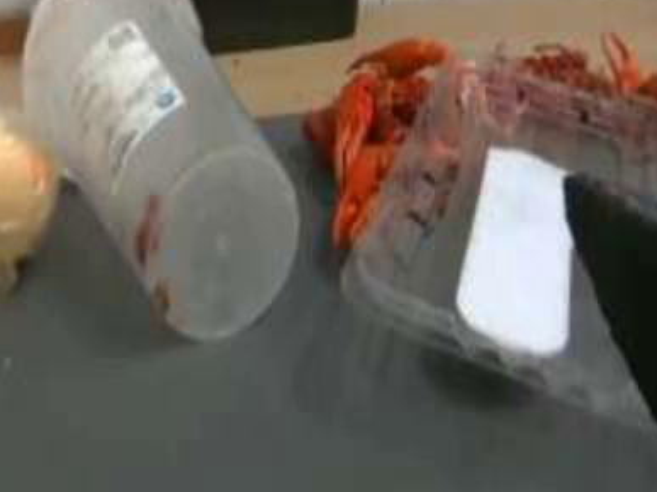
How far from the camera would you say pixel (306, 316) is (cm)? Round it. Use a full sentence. Pixel (306, 316) is at a depth of 31cm.
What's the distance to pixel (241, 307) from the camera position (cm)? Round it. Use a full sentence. Seen from the camera, pixel (241, 307) lies at a depth of 29cm.
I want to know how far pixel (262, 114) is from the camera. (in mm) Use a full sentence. The distance between the lens and pixel (262, 114) is 504mm.
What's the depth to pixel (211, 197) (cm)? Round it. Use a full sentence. Measured from the camera, pixel (211, 197) is 27cm away.
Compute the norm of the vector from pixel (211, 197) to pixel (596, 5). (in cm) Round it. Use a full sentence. The direct distance between pixel (211, 197) and pixel (596, 5) works out to 54cm.
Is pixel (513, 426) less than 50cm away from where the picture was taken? yep
